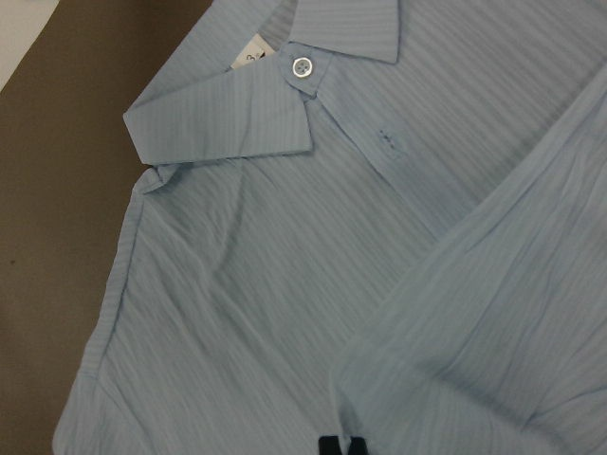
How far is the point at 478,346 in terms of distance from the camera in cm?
20.6

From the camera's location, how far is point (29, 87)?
34.3 cm

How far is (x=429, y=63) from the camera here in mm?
226

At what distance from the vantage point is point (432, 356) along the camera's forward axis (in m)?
0.210

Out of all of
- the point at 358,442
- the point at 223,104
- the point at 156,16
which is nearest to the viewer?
the point at 358,442

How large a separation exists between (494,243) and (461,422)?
8.6 cm

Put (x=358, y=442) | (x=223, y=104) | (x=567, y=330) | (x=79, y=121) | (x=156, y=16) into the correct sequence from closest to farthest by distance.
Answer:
(x=358, y=442) < (x=567, y=330) < (x=223, y=104) < (x=156, y=16) < (x=79, y=121)

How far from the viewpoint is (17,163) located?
34.7 cm

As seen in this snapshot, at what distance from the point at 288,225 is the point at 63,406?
0.226 meters

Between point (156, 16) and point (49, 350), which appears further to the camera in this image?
point (49, 350)

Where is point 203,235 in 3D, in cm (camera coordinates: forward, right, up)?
(27.6, -6.4, -0.6)

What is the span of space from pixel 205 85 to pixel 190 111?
0.062ft

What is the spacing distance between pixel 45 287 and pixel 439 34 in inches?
12.65

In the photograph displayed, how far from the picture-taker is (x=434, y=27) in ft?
0.738

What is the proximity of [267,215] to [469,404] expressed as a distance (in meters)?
0.144

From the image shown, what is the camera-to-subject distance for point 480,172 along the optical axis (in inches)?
8.44

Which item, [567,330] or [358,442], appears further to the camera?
[567,330]

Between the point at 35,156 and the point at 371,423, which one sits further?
the point at 35,156

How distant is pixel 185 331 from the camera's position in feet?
0.917

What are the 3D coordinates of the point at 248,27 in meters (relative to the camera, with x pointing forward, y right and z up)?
(0.267, -0.034, 0.121)

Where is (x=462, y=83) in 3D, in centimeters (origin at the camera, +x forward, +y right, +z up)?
(21.9, 7.9, 7.1)

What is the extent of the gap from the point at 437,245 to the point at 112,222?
0.220 m

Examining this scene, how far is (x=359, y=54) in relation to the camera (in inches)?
9.40
